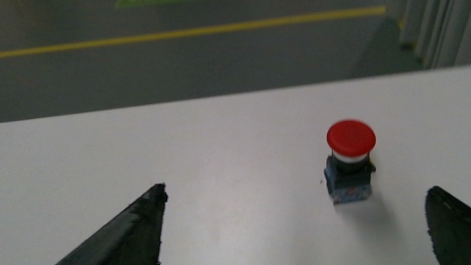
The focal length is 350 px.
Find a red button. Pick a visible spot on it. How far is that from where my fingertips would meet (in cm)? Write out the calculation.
Where the fingertips would meet: at (288, 196), depth ≈ 10.0 cm
Red button: at (350, 137), depth ≈ 28.4 cm
Forward = object depth − fingertip depth = 28.4 − 10.0 = 18.4 cm
Right of the fingertips ≈ 6.5 cm
Down from the fingertips ≈ -0.6 cm
Total distance = √(forward² + right² + down²) = √(18.4² + 6.5² + (-0.6)²) = 19.5 cm
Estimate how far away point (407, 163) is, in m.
0.352
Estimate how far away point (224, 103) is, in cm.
45.4
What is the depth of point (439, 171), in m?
0.340
